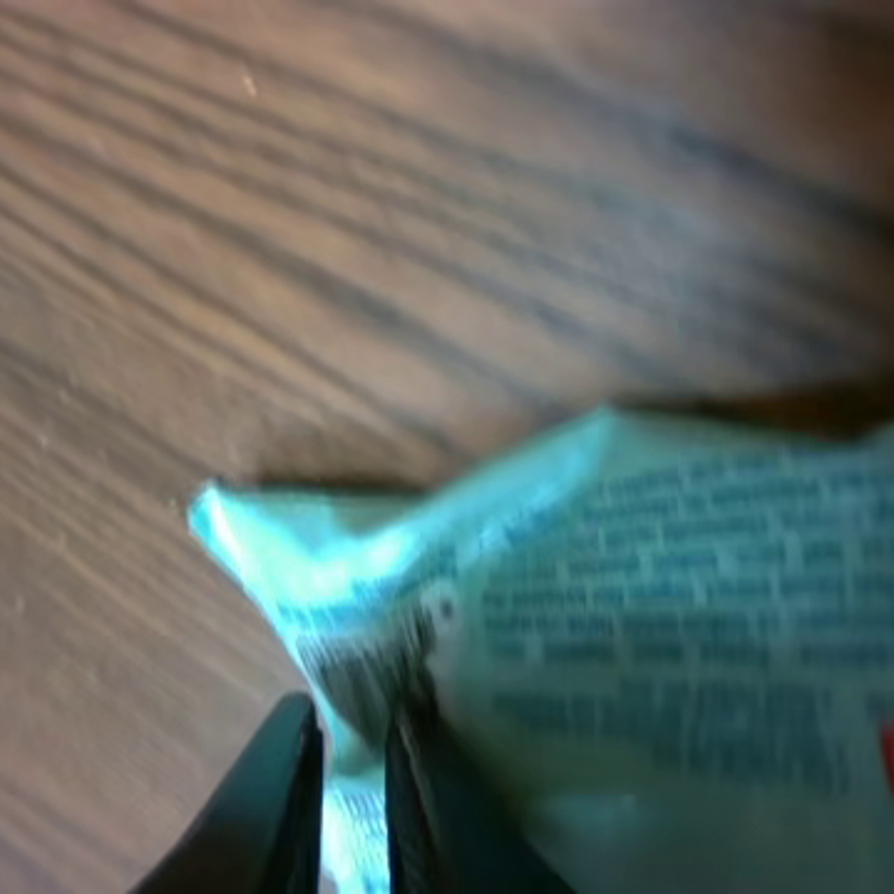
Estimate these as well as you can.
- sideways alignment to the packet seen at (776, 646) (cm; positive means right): 3.9
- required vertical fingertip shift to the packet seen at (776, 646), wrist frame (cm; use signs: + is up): 2.3
